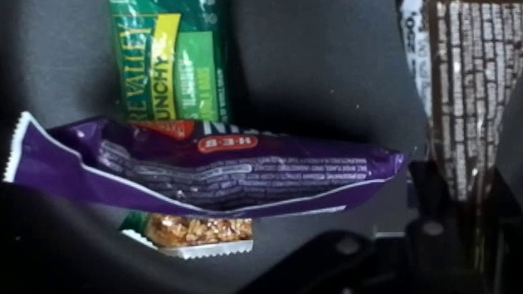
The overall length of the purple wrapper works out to 13.9 cm.
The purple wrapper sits 21.8 cm from the camera.
